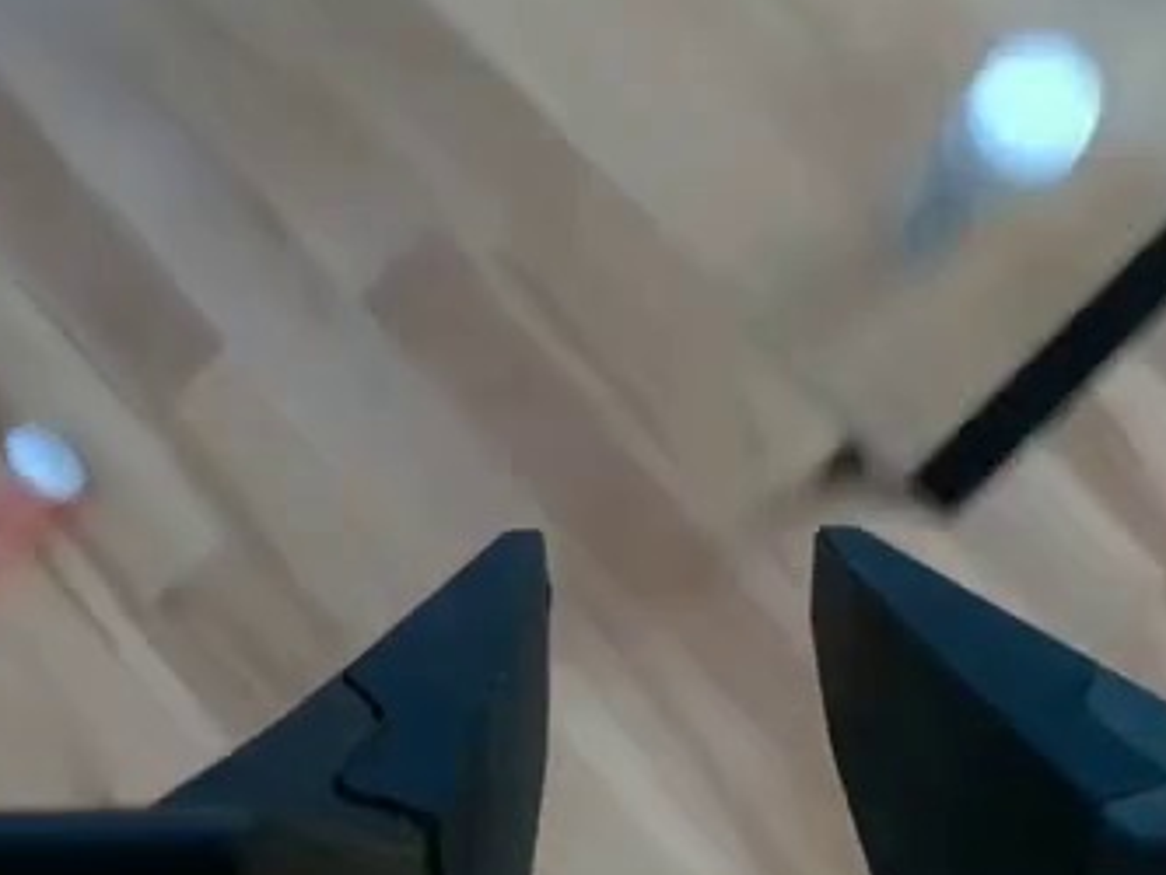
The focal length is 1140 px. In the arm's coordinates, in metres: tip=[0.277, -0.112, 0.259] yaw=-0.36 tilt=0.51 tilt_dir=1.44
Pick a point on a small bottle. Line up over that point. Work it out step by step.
Small bottle: at (1024, 120)
Going straight down, the gripper lands at: (724, 546)
Error right in the image ≈ 0.044 m
Error up in the image ≈ 0.062 m
Image right, in the arm's axes = (cos(yaw), sin(yaw)) = (cos(-0.36), sin(-0.36)) = (0.936, -0.352)
Image up, in the arm's axes = (-sin(yaw), cos(yaw)) = (0.352, 0.936)
Move = error right · image right + error up · image up = 0.044 · (0.936, -0.352) + 0.062 · (0.352, 0.936) = (0.063, 0.043) m
Target = tip + move = (0.277, -0.112) + (0.063, 0.043) = (0.340, -0.069) m
Distance to move = √(0.063² + 0.043²) = 0.076 m
Already lined up (within 0.02 m)? 0.076 ≥ 0.02, so no
